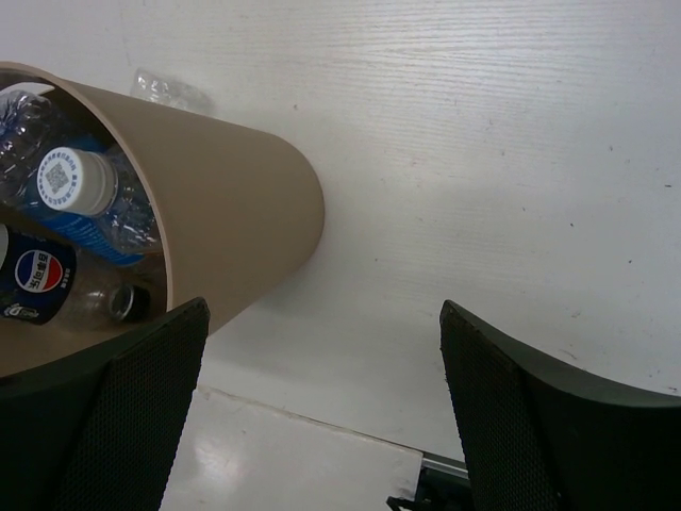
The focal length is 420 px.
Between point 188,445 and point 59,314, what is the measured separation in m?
0.330

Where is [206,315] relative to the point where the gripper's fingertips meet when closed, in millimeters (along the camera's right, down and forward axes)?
(-42, 3, 2)

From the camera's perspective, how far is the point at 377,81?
378 mm

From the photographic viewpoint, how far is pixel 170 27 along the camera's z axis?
1.419 feet

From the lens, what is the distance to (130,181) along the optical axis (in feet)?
0.692

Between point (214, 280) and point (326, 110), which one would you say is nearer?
point (214, 280)

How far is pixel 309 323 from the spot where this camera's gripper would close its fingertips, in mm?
314

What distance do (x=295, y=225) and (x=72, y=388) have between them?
10.95 inches

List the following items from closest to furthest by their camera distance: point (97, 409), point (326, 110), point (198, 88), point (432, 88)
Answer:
point (97, 409) < point (432, 88) < point (326, 110) < point (198, 88)

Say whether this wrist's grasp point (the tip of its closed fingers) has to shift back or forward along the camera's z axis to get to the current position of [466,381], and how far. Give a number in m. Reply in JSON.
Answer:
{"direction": "back", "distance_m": 0.033}

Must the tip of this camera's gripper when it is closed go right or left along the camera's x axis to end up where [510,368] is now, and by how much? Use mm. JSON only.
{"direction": "right", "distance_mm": 42}

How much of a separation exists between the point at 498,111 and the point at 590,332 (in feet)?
0.691

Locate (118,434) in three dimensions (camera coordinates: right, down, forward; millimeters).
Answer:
(-49, 38, 90)

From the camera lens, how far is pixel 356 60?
1.244ft

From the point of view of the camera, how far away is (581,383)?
77 millimetres

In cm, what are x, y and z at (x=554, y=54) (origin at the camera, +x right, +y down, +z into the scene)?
(17.1, -16.5, 32.9)

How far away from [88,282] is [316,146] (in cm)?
23.2

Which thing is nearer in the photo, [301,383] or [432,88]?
[432,88]

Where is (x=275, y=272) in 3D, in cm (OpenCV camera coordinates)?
(-5.1, 0.8, 32.6)

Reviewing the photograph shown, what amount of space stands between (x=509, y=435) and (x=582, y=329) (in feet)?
1.099

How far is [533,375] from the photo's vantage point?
82 millimetres

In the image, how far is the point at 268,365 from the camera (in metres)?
0.489

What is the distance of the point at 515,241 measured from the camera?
14.58 inches

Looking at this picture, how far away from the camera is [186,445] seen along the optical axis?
1.825ft

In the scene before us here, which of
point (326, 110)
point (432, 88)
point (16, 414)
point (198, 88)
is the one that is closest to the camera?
point (16, 414)

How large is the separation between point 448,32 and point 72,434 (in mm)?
382

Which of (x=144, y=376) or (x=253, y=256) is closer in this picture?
(x=144, y=376)
